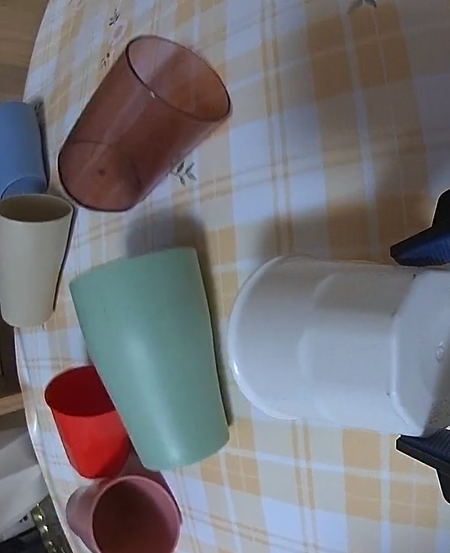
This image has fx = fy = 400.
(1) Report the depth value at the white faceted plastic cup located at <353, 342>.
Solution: 9.7 cm
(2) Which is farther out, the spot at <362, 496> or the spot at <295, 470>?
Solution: The spot at <295, 470>
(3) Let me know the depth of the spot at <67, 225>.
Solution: 32.2 cm
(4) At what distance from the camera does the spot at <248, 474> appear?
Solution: 21.4 cm
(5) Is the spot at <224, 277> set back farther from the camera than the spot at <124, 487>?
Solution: No
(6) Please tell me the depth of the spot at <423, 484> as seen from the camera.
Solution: 14.7 cm
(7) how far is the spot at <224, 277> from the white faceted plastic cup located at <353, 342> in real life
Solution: 12.9 cm
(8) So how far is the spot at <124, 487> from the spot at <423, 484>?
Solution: 23.2 cm
